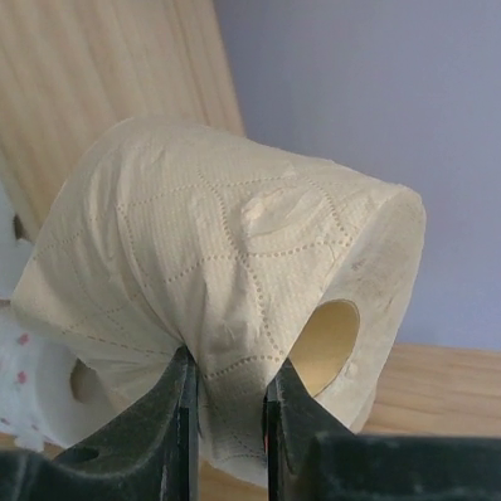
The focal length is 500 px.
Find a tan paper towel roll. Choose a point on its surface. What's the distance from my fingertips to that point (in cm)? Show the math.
Where the fingertips would meet: at (250, 354), depth ≈ 14.9 cm
Tan paper towel roll: at (228, 270), depth ≈ 12.2 cm
Ahead = object depth − fingertip depth = 12.2 − 14.9 = -2.7 cm
Right of the fingertips ≈ -0.5 cm
Down from the fingertips ≈ -2.4 cm
Distance = √(ahead² + right² + down²) = √((-2.7)² + (-0.5)² + (-2.4)²) = 3.6 cm
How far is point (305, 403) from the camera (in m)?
0.099
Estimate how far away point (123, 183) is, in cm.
14.1
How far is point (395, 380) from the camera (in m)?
0.390
